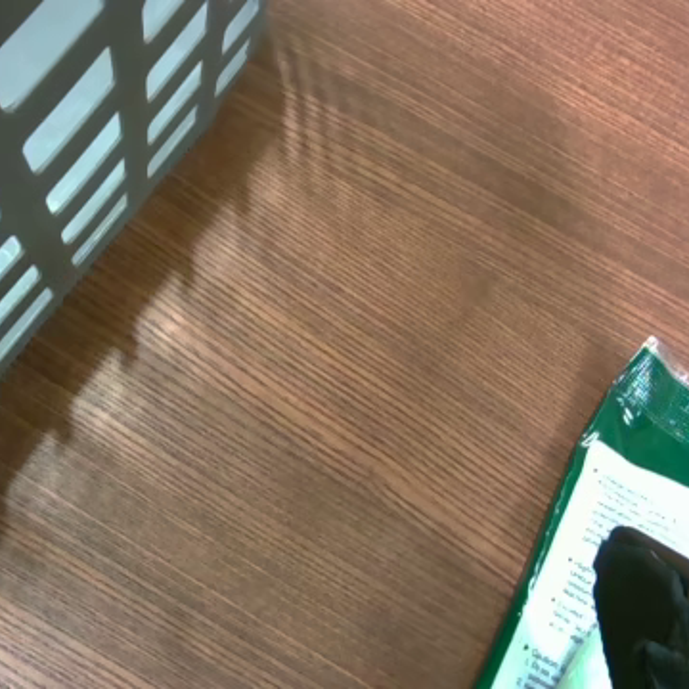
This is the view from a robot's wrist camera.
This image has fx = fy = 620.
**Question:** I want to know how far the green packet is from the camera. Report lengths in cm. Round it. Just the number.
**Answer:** 23

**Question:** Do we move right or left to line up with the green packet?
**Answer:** right

